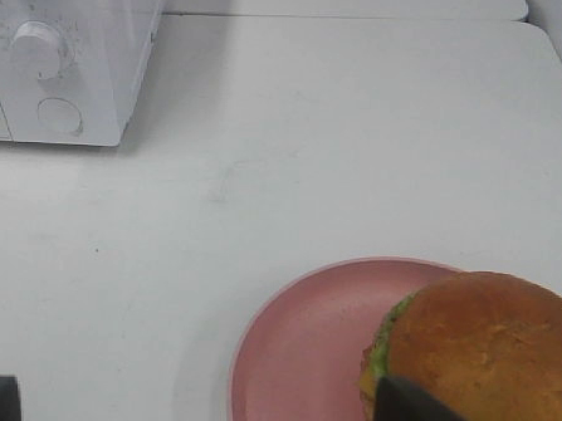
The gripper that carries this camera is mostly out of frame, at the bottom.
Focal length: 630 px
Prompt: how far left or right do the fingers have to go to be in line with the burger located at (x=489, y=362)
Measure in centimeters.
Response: Right: 12.9 centimeters

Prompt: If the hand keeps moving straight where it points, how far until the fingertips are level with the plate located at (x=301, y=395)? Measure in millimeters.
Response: 214 millimeters

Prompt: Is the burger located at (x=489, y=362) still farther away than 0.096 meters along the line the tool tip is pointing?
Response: Yes

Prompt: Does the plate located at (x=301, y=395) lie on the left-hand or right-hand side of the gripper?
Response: Right

